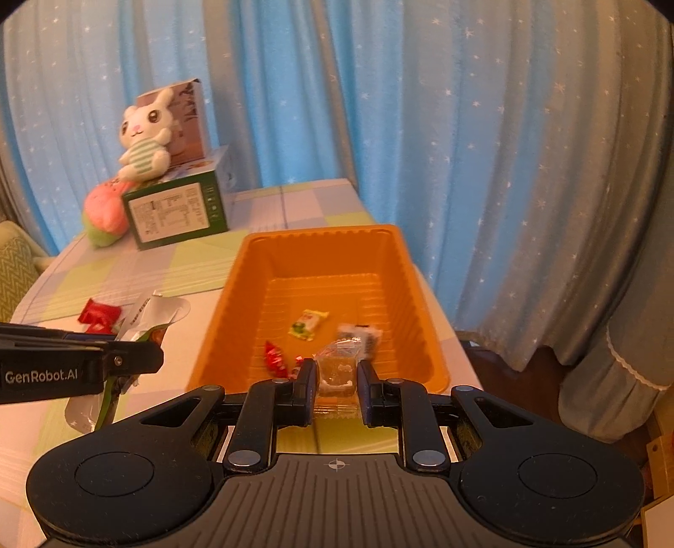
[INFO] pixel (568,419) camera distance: 36.0 inches.
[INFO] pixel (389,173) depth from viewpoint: 33.0 inches.
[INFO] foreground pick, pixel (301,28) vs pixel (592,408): Pixel (301,28).
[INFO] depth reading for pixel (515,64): 21.7 inches.
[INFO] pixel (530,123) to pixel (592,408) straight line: 38.8 inches.
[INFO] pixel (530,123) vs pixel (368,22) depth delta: 3.9 inches.
